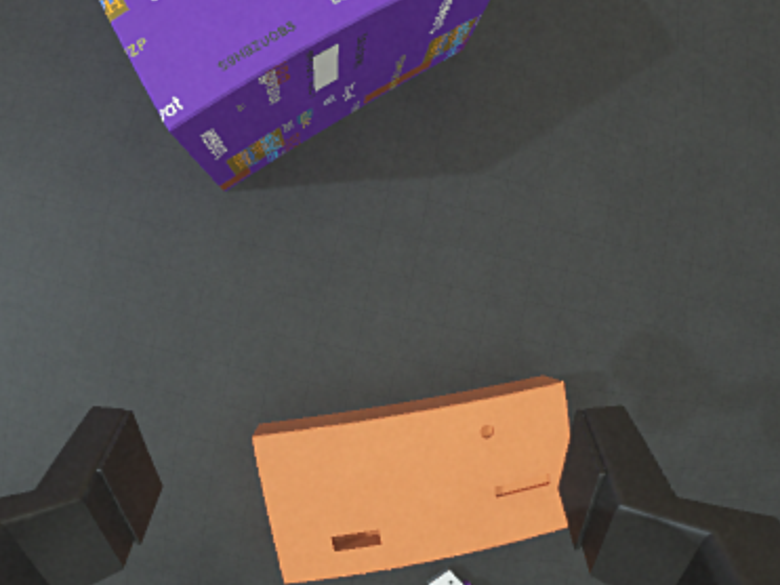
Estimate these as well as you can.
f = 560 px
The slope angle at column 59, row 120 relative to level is 0 degrees.
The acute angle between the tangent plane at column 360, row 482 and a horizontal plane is 0 degrees.
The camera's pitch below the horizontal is 84 degrees.
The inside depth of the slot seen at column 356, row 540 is 11 millimeters.
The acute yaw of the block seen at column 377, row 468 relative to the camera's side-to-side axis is 9 degrees.
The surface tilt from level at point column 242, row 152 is 90 degrees.
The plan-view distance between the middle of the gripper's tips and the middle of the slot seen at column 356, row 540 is 66 millimeters.
